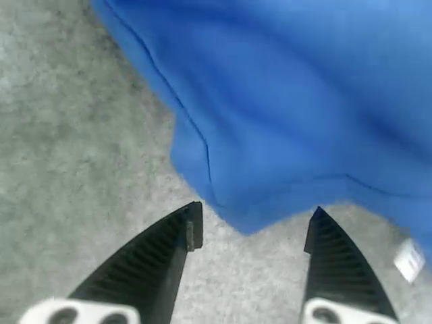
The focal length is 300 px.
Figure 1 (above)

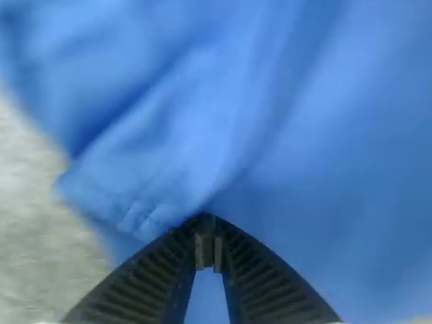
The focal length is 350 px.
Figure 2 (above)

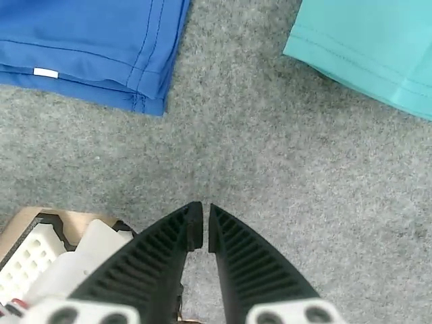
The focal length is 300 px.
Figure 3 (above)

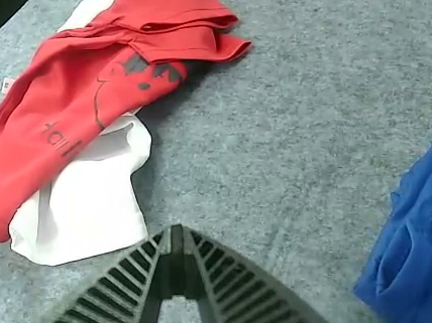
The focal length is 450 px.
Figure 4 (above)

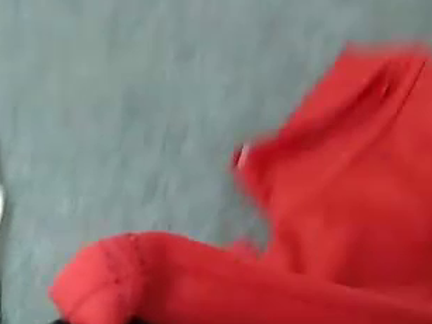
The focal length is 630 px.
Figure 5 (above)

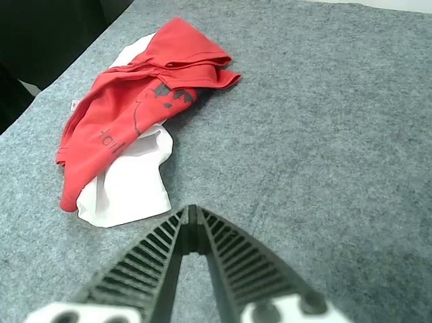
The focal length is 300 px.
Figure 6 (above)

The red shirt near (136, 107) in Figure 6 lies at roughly 0.356 meters from the camera.
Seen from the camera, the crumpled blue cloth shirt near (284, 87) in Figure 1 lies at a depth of 0.124 meters.
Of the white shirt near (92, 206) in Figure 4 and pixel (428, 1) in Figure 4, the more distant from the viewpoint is pixel (428, 1) in Figure 4.
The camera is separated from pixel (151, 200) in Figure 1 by 0.153 meters.
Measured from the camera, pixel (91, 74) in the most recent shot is 0.471 meters away.
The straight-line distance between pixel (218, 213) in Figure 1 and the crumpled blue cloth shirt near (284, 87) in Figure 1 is 0.070 meters.
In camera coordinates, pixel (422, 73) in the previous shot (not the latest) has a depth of 0.345 meters.
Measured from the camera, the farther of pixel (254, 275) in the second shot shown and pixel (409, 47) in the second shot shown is pixel (409, 47) in the second shot shown.
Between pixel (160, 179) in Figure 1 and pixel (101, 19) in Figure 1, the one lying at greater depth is pixel (160, 179) in Figure 1.
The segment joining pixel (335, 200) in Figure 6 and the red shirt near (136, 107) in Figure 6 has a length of 0.239 meters.
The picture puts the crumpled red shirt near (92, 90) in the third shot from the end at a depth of 0.365 meters.
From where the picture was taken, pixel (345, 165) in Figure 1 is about 0.140 meters away.
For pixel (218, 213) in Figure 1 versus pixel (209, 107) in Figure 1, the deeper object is pixel (218, 213) in Figure 1.
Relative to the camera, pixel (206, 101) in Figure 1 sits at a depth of 0.129 meters.
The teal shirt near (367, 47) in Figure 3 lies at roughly 0.180 meters from the camera.
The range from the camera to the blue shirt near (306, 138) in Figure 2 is 0.131 meters.
